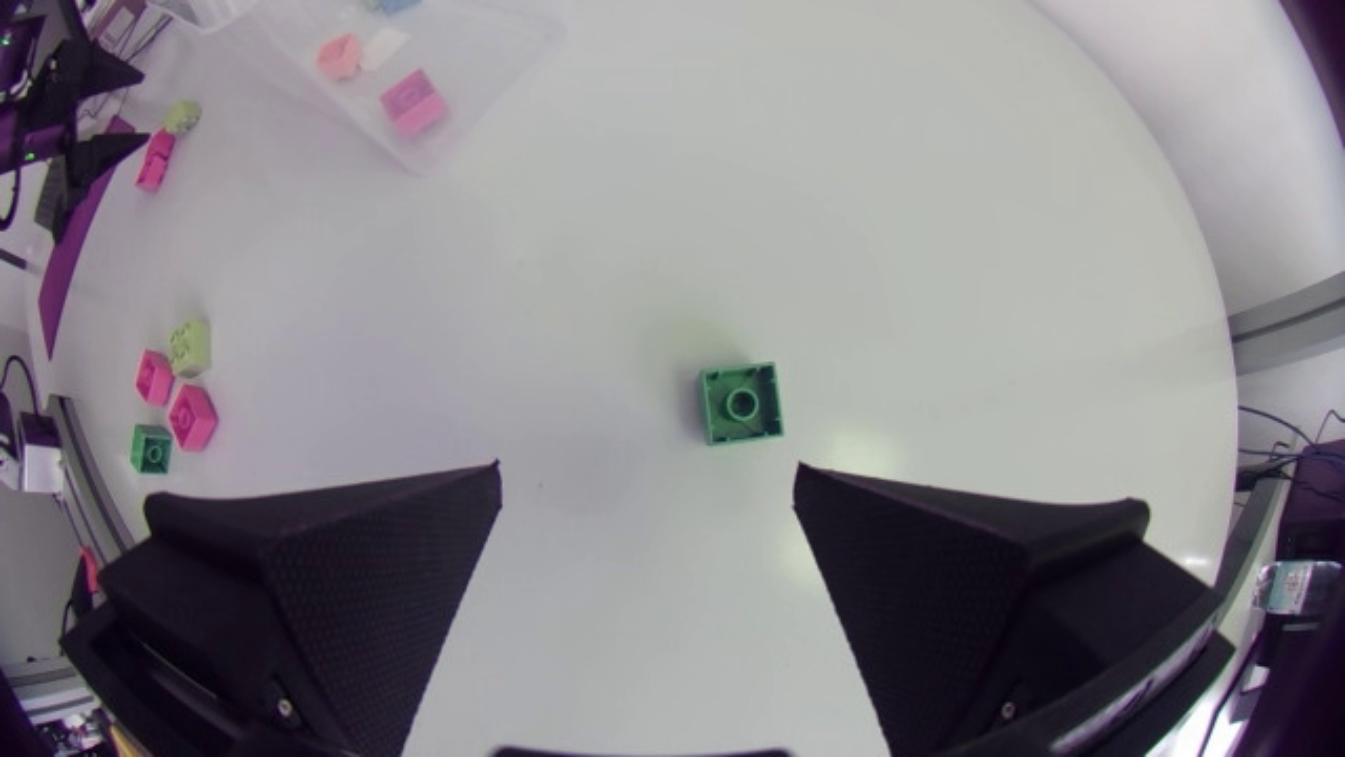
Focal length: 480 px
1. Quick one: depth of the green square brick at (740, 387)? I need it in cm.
about 20.6 centimetres
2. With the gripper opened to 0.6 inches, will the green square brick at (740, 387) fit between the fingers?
no
